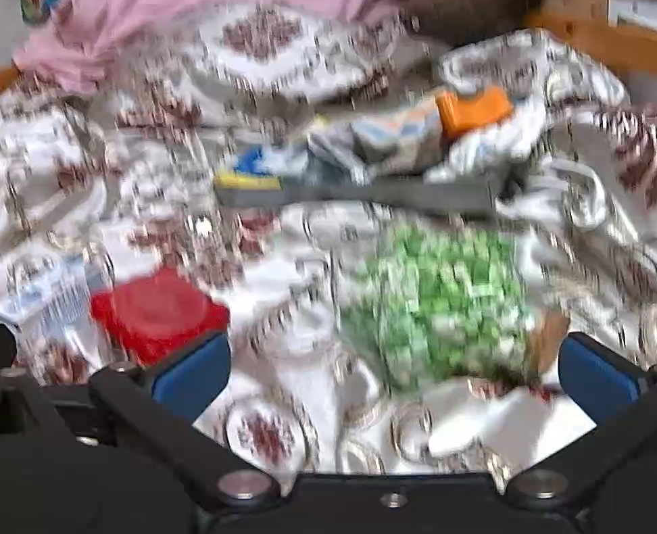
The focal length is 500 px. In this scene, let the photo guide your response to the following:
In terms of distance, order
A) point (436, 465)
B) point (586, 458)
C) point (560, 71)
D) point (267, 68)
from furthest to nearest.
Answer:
point (267, 68)
point (560, 71)
point (436, 465)
point (586, 458)

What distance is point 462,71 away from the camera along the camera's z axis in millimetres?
779

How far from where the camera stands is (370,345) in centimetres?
27.3

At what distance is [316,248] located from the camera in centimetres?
41.7

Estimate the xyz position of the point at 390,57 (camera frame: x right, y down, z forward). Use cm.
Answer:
(10.1, -36.5, 82.1)

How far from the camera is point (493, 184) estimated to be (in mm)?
369

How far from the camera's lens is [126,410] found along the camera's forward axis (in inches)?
3.05

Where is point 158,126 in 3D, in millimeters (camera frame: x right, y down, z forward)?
(-268, -212, 728)

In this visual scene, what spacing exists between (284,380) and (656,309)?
0.811ft

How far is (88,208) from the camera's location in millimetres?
555

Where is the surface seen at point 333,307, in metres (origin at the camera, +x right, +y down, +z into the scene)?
(0.003, 0.029, 0.361)

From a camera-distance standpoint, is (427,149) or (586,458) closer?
(586,458)

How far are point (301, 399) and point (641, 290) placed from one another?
244 millimetres

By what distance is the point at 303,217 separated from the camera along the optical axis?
445 mm

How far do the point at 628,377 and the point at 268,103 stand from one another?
0.72 metres

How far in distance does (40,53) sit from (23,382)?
114.0cm

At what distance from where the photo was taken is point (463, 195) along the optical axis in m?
0.37

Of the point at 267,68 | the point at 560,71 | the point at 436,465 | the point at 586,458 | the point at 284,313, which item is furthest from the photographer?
the point at 267,68

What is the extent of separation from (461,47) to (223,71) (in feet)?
1.47

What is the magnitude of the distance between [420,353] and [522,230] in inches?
6.22

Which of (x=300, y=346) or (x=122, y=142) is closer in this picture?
(x=300, y=346)

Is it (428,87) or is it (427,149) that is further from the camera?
(428,87)

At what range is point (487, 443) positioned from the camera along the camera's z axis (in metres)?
0.22
